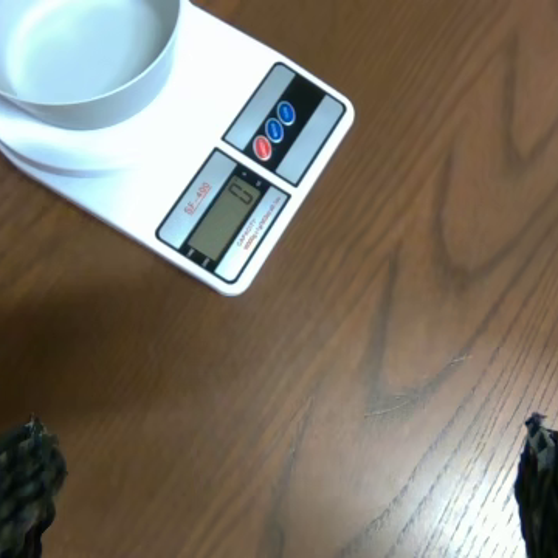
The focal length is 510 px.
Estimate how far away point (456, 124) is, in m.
0.349
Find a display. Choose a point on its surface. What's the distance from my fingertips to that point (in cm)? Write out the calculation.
Where the fingertips would meet: at (288, 457), depth ~ 9.5 cm
Display: at (233, 206), depth ~ 30.4 cm
Forward = object depth - fingertip depth = 30.4 - 9.5 = 20.9 cm
Right of the fingertips ~ -3.6 cm
Down from the fingertips ~ -7.7 cm
Straight-line distance = sqrt(forward**2 + right**2 + down**2) = sqrt(20.9**2 + (-3.6)**2 + (-7.7)**2) = 22.6 cm
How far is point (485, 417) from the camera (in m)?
0.303
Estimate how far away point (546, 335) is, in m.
0.318
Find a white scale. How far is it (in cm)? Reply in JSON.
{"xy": [194, 175], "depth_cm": 30.3}
